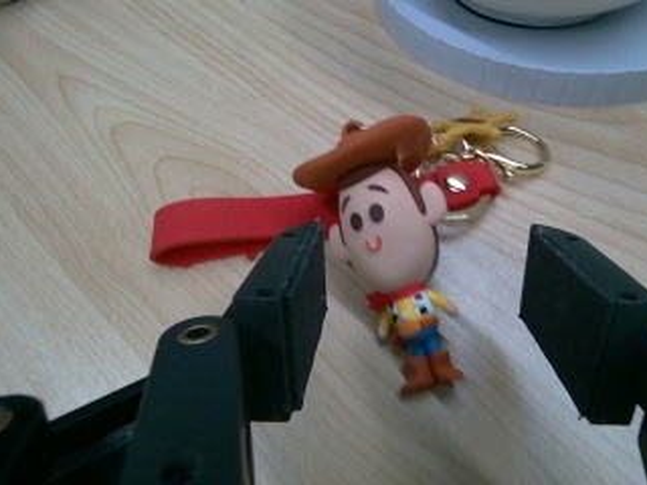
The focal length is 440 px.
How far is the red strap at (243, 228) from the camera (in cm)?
14.9
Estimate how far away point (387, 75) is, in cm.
17.8
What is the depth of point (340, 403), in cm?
11.3
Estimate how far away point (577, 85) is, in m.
0.158
